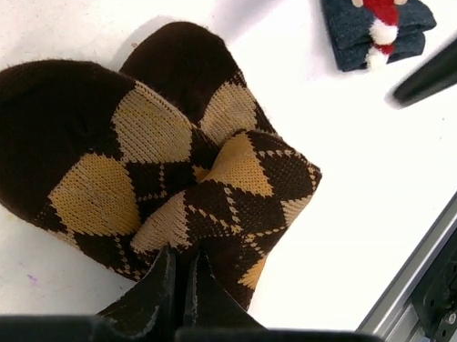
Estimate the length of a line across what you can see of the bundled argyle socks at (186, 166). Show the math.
True size ≈ 11.1 cm
Edges: (14, 66), (289, 226)
Apparent size = sqrt((289 - 14)^2 + (226 - 66)^2) = 318 px
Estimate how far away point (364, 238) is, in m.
0.249
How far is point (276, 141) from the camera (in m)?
0.141
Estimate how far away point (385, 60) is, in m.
0.214
